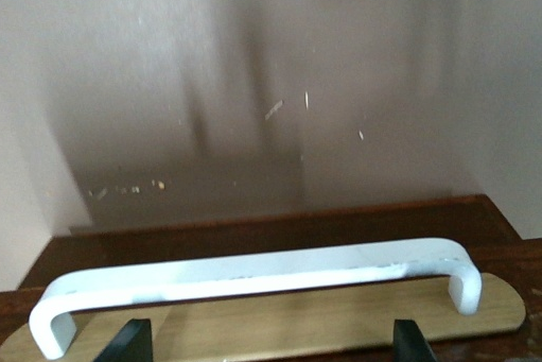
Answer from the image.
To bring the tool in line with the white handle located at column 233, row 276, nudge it left.
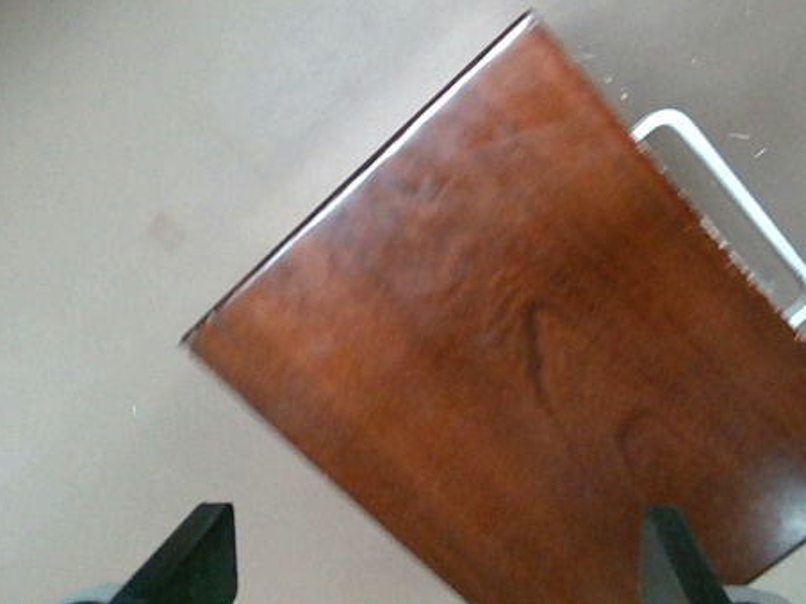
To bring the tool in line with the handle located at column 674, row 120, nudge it right.
